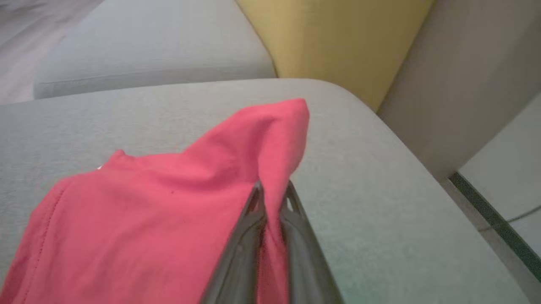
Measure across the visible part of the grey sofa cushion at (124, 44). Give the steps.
Real span ≈ 50.9 cm
Opposite edges: (53, 51), (254, 32)
Span in pixels = √((254 − 53)² + (51 − 32)²) = 202 px
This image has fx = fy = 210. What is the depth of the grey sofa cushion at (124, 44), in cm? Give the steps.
Depth = focal length × real span ÷ span in pixels = 210 × 50.9 ÷ 202 = 52.9 cm
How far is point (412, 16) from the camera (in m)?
0.429
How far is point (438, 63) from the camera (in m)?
0.454
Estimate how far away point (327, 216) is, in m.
0.203
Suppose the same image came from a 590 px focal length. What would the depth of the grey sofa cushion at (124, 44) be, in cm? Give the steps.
Depth = focal length × real span ÷ span in pixels = 590 × 50.9 ÷ 202 = 148.7 cm
